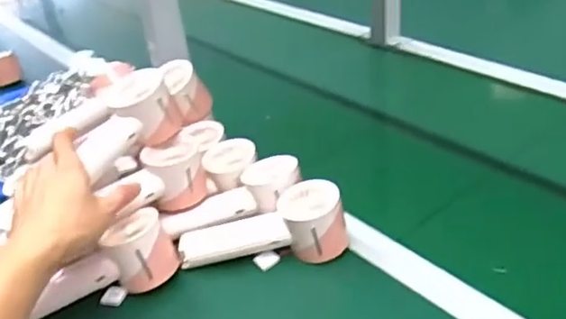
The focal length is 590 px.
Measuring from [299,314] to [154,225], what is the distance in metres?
0.167

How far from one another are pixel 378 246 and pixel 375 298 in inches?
2.76

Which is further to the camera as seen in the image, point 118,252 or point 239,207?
point 239,207

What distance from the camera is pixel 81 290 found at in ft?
1.942

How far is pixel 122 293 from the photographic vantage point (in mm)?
592

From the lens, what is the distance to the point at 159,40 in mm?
807

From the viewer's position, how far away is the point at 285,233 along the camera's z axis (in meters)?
0.598

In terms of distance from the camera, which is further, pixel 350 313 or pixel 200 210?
pixel 200 210

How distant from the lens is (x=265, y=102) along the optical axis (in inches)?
35.12

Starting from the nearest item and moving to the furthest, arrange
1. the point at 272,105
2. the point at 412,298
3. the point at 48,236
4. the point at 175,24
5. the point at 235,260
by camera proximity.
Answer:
the point at 48,236 < the point at 412,298 < the point at 235,260 < the point at 175,24 < the point at 272,105

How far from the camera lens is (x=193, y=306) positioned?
59.1 centimetres

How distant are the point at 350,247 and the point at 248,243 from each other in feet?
0.353

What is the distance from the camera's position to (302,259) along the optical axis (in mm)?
600

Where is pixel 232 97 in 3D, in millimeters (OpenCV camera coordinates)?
(-78, -94, 900)

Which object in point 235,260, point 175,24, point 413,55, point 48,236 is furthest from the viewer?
point 413,55

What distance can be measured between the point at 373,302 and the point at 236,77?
18.34 inches

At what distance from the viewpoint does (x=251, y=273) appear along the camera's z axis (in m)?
0.611

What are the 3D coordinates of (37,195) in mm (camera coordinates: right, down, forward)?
(-202, 30, 484)

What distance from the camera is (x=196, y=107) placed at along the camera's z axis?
29.86 inches

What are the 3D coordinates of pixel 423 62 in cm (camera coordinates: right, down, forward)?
(24.9, -17.2, 104.6)

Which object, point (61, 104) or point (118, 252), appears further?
point (61, 104)

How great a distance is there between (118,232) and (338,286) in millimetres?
228
